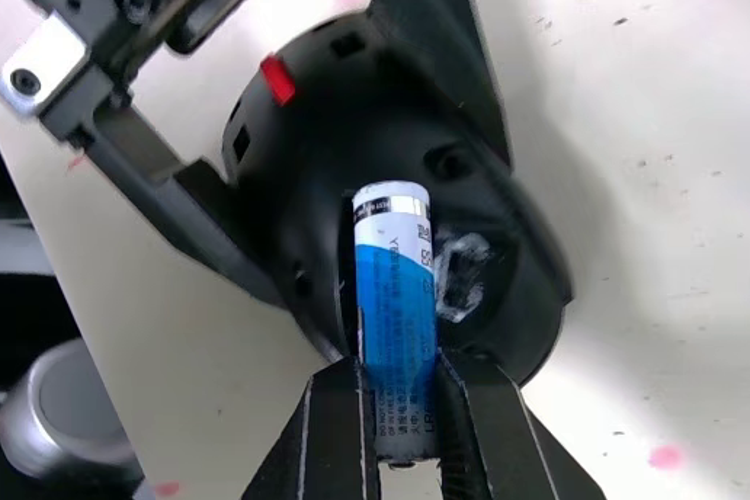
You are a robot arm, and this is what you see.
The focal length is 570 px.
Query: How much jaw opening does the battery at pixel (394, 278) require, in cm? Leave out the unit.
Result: 1.3
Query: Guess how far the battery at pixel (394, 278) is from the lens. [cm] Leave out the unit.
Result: 9.9
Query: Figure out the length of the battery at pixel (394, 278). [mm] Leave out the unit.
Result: 51
